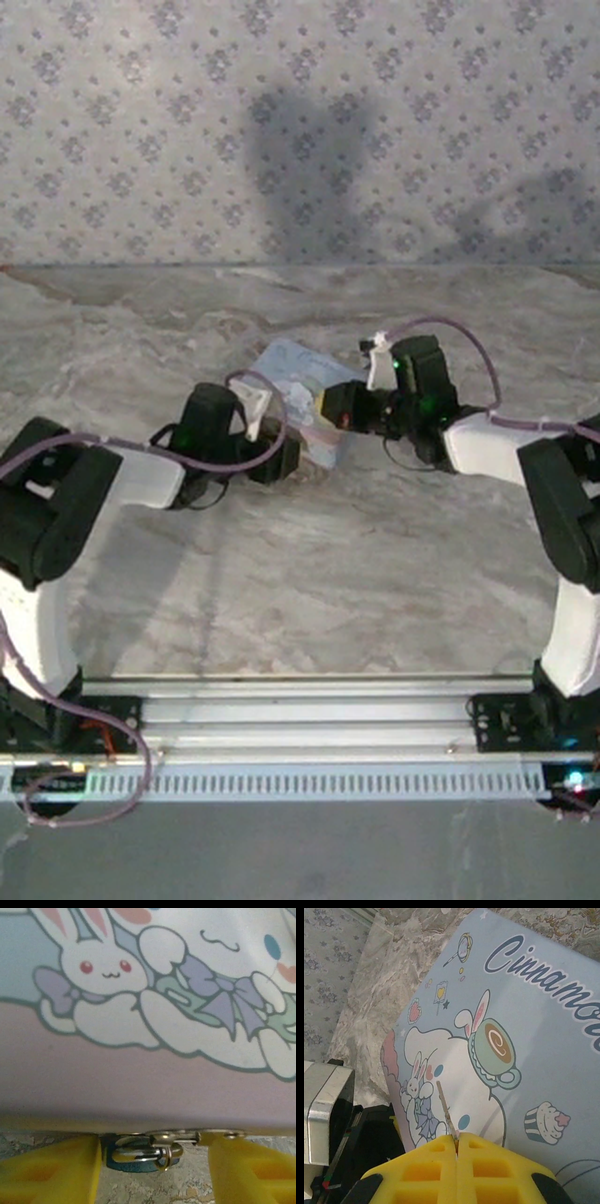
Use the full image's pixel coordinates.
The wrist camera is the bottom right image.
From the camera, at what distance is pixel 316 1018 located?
1.979ft

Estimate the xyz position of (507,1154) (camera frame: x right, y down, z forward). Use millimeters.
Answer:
(17, 30, 74)

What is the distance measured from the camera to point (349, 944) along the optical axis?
62.0 centimetres

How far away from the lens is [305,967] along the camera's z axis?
0.57 meters

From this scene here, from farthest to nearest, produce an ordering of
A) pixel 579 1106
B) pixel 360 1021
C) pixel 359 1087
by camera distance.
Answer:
1. pixel 360 1021
2. pixel 359 1087
3. pixel 579 1106

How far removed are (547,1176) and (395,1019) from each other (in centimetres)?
32.5

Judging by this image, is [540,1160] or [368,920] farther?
[368,920]

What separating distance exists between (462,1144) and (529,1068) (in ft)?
0.15

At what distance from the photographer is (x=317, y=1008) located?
0.60m

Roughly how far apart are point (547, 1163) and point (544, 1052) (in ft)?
0.15

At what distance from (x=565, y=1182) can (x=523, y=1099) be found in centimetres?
3.4

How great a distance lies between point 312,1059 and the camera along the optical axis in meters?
0.61

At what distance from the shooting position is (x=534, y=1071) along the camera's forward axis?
105 mm

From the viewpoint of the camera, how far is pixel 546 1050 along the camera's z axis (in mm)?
104

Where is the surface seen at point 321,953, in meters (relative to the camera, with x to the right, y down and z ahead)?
(-0.319, -0.250, 0.587)

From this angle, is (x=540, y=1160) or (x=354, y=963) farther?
(x=354, y=963)

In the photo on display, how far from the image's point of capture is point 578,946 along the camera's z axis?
0.546 ft

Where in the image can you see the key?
(446, 1108)
